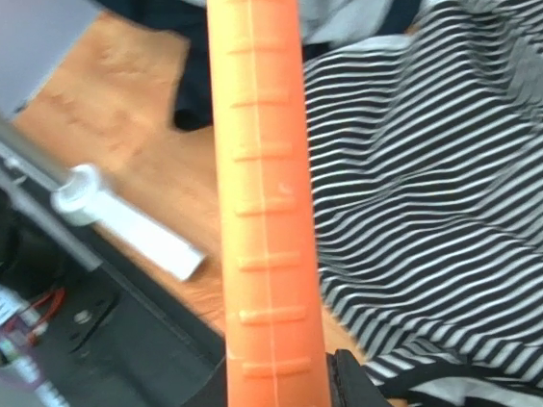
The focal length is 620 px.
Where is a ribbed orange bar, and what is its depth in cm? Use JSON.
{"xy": [263, 160], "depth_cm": 9.0}
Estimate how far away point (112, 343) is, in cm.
57.5
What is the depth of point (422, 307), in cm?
45.1
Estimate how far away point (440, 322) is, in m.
0.43
